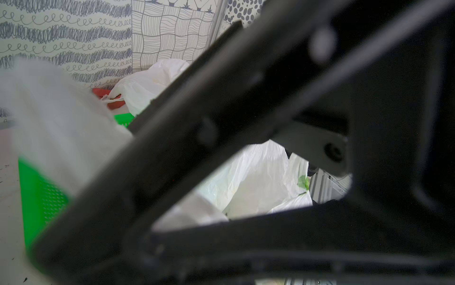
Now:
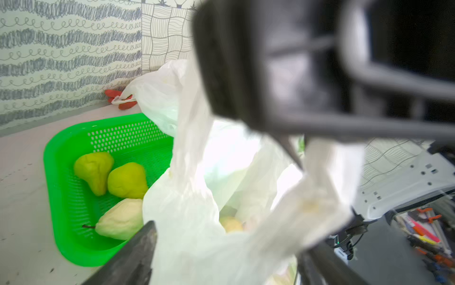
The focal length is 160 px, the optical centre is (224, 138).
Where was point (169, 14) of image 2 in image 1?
[161, 12]
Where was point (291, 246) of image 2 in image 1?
moved
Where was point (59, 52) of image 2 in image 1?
[42, 48]
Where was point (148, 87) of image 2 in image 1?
[137, 86]
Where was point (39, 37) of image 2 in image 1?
[19, 32]
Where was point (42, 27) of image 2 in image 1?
[22, 21]
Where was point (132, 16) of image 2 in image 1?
[121, 13]
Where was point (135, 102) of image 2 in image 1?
[123, 102]
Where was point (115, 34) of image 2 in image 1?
[103, 31]
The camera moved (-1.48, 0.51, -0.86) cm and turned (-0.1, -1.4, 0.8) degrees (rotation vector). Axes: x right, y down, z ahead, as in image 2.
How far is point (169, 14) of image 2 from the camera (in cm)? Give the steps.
Same point in image 1: (161, 12)
Lens distortion: small, but non-square pixels can throw off triangulation
Depth ≈ 52.8 cm
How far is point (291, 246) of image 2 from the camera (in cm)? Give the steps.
Same point in image 1: it moved, so can't triangulate
Depth ≈ 7.3 cm
